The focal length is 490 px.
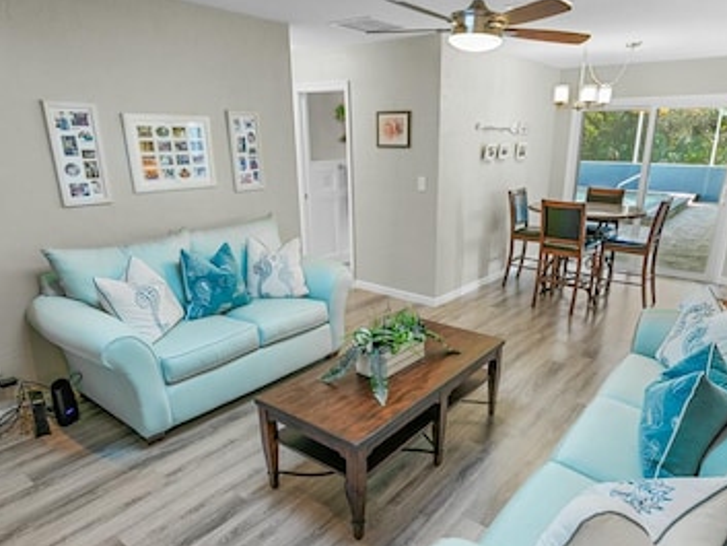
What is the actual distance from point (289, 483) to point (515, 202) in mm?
3644

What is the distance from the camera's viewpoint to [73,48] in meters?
2.89

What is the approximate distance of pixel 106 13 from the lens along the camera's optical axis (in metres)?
2.99

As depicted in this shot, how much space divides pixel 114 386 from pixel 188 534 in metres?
0.93

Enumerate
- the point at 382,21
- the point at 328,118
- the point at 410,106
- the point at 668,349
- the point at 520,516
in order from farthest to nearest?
the point at 328,118, the point at 410,106, the point at 382,21, the point at 668,349, the point at 520,516

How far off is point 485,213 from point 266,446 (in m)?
3.57

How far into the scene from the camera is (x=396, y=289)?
486 cm

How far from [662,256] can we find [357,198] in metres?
3.64

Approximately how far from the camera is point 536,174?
19.1 feet

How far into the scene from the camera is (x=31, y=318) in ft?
8.98

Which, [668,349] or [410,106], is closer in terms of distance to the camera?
[668,349]

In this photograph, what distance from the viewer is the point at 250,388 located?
9.51 ft

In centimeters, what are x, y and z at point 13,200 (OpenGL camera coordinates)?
(-178, 35, -278)

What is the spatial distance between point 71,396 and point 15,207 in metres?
1.03

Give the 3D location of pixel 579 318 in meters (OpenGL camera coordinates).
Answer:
(1.94, -0.41, -4.15)

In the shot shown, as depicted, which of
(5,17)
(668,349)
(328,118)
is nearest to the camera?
(668,349)

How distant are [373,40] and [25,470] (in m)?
3.86

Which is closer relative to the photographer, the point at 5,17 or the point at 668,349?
the point at 668,349

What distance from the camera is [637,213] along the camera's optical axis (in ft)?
14.0

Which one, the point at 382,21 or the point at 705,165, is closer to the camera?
the point at 382,21

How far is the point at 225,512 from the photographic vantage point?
2.07 m

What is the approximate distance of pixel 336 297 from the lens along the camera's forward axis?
331 cm

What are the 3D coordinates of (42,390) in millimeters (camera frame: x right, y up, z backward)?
(-1711, -652, -2825)
